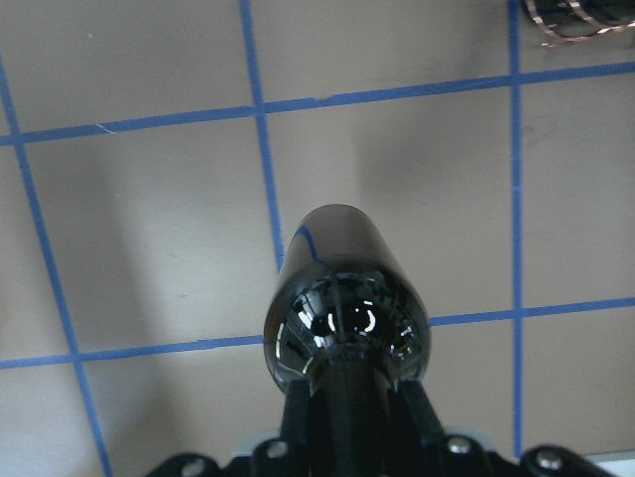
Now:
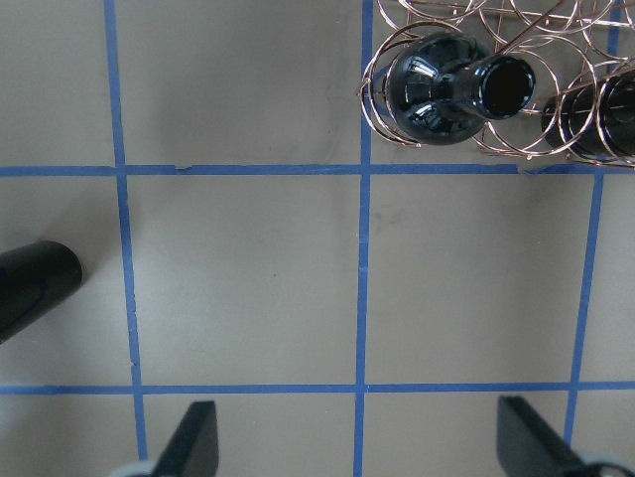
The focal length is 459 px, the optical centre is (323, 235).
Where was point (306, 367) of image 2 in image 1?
[459, 297]
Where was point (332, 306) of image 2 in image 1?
[485, 231]
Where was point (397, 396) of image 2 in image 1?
[555, 318]
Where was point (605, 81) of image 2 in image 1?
out of view
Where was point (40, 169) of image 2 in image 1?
[176, 118]
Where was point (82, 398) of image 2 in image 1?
[234, 353]
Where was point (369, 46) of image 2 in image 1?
out of view
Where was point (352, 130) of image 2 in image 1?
[498, 39]
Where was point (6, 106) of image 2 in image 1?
[137, 55]
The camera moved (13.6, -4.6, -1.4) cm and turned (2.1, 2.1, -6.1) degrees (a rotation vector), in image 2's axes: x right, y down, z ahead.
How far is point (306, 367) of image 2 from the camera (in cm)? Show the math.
In image 1: (459, 297)
Lens distortion: small
With the camera's turn undone = (459, 297) rotated by (-2.1, -2.1, 6.1) degrees = (434, 327)
Parallax in x = 434 - 306 = 128 px
Pixels from centre = 434 - 323 = 111 px
Depth = (focal length × move right - pixels from centre × move ahead) / parallax = (459 × 13.6 - 111 × (-1.4)) / 128 = (6242.4 - (-155.4)) / 128 = 6397.8 / 128 = 50.0 cm
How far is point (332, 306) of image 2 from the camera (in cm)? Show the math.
In image 1: (485, 231)
Lens distortion: small
With the camera's turn undone = (485, 231) rotated by (-2.1, -2.1, 6.1) degrees = (465, 264)
Parallax in x = 465 - 332 = 133 px
Pixels from centre = 465 - 323 = 142 px
Depth = (focal length × move right - pixels from centre × move ahead) / parallax = (459 × 13.6 - 142 × (-1.4)) / 133 = (6242.4 - (-198.8)) / 133 = 6441.2 / 133 = 48.4 cm
